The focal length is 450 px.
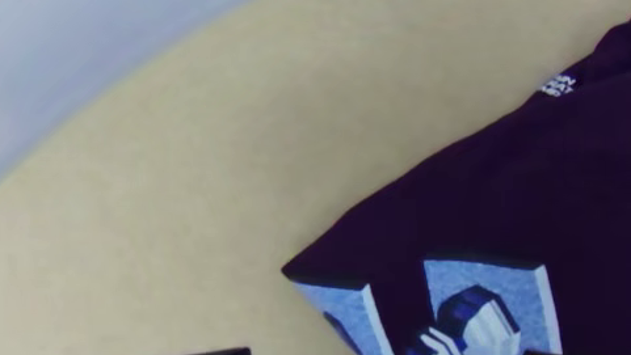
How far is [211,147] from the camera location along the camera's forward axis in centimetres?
26.2

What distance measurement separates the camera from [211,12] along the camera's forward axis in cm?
38.4

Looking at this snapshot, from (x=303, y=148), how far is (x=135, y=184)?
10.4 cm

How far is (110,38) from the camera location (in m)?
0.342

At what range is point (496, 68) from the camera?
10.30 inches

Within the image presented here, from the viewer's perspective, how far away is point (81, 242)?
251 mm

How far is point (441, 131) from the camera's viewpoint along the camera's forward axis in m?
0.247

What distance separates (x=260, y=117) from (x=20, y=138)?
0.250 m

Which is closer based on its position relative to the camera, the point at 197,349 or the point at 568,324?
the point at 568,324

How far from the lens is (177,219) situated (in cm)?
24.7

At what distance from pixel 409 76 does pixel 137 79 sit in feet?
0.599

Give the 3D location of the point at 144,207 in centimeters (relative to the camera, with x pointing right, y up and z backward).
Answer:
(-10.1, -1.5, -25.3)

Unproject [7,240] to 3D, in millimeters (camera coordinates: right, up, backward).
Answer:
(-217, -33, -261)

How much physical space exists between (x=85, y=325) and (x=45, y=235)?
0.070m

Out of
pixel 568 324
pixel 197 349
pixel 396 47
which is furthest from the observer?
pixel 396 47

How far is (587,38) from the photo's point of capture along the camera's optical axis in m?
0.266

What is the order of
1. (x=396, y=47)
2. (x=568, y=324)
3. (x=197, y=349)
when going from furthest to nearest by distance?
1. (x=396, y=47)
2. (x=197, y=349)
3. (x=568, y=324)

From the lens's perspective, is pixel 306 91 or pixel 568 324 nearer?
pixel 568 324

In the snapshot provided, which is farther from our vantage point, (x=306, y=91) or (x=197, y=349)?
(x=306, y=91)

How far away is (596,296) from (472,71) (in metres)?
0.158

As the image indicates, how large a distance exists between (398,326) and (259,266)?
8.5 centimetres

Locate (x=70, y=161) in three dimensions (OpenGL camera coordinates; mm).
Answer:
(-167, 16, -276)

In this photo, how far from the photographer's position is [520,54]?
264 mm
